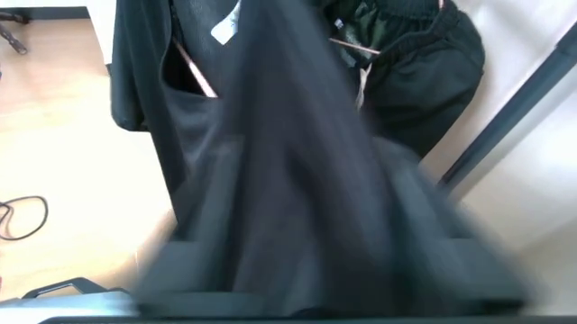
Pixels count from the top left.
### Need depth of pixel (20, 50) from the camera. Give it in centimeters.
165.8 cm.

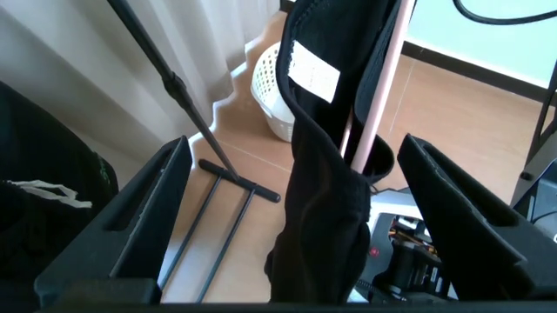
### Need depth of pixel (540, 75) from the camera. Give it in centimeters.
121.1 cm.

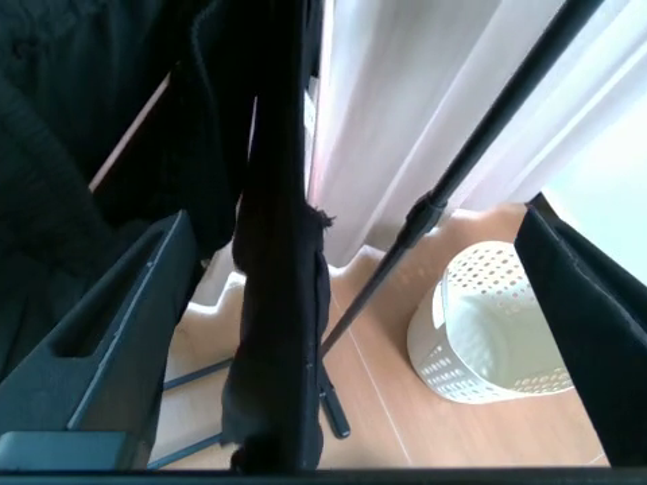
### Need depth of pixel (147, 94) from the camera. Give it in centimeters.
27.6 cm.

